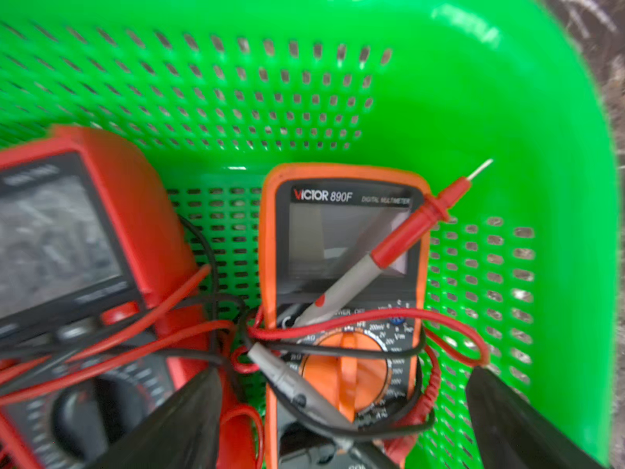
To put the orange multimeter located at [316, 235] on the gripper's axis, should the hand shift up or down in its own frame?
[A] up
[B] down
A
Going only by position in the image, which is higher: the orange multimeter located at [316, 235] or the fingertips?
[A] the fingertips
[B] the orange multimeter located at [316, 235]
B
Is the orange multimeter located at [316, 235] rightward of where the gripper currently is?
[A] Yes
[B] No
B
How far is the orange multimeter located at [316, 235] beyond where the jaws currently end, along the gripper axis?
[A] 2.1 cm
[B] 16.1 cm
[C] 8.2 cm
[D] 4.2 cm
D
